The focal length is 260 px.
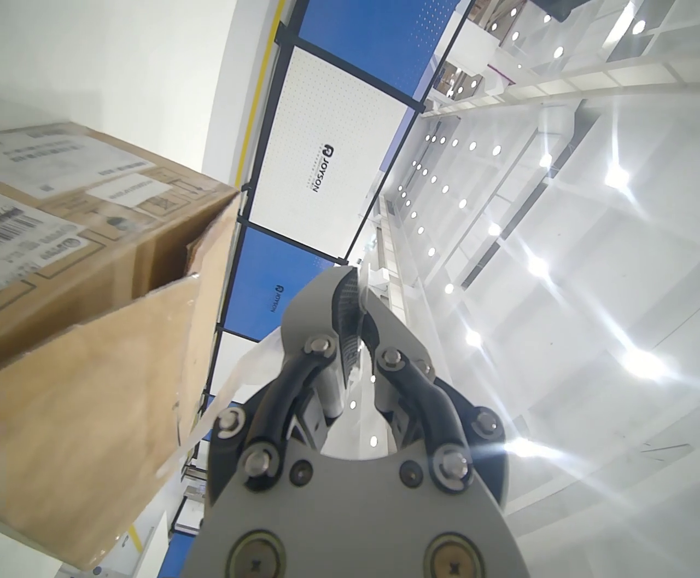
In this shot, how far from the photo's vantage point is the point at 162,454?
254 mm

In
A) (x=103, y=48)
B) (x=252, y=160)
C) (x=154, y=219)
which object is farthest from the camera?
(x=252, y=160)

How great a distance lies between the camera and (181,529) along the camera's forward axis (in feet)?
13.667

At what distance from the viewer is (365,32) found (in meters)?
1.730

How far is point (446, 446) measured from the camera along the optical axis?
6.2 centimetres

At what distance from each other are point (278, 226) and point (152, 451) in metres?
2.435

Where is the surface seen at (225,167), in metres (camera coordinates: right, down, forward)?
(-0.953, -0.873, 1.835)

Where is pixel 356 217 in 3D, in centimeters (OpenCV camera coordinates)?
(-1.0, -66.1, 240.7)

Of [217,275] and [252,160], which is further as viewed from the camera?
[252,160]

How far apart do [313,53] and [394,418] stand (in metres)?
2.474

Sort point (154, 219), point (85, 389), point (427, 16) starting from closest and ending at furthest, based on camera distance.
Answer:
point (85, 389)
point (154, 219)
point (427, 16)

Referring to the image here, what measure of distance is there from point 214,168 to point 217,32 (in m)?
1.656

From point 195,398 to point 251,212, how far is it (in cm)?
240.1

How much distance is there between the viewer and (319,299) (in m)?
0.107

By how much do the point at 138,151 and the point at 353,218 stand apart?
2.265 m

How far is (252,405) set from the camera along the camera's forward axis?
0.077m

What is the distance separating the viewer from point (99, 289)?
0.405 ft

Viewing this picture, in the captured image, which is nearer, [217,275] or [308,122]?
[217,275]

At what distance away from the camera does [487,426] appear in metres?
0.071

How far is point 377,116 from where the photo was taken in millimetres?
2000

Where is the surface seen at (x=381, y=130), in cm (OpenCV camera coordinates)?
(19.2, -125.7, 204.8)

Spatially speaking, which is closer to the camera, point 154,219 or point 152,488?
point 154,219

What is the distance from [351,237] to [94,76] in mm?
2326
